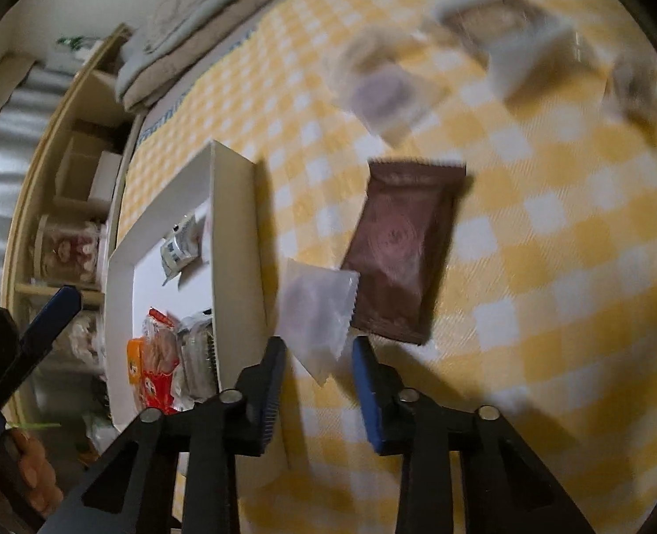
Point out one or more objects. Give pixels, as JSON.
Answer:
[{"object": "clear wrapped snack", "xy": [318, 311]}]

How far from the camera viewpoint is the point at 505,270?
10.1 centimetres

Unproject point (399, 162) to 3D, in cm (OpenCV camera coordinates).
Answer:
(3.8, -5.5, 13.3)

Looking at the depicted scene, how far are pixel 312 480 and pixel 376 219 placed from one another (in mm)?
166

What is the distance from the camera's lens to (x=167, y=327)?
23.4 centimetres

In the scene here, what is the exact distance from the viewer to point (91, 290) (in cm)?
50.8

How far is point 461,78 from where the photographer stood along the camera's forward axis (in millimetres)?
119

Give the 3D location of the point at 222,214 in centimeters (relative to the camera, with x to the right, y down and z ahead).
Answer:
(-7.3, -3.7, 17.7)

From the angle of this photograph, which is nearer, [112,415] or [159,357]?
[159,357]

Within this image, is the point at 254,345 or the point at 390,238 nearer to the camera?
the point at 390,238

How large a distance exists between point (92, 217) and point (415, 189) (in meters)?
0.847

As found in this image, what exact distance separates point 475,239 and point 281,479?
199 millimetres

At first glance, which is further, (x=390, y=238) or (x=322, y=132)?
(x=322, y=132)

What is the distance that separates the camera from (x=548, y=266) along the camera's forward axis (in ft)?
0.290

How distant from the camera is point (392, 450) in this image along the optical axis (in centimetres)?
6.3

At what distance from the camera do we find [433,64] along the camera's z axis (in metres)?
0.130

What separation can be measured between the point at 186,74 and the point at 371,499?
2.625ft

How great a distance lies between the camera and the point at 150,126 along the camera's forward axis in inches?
19.95
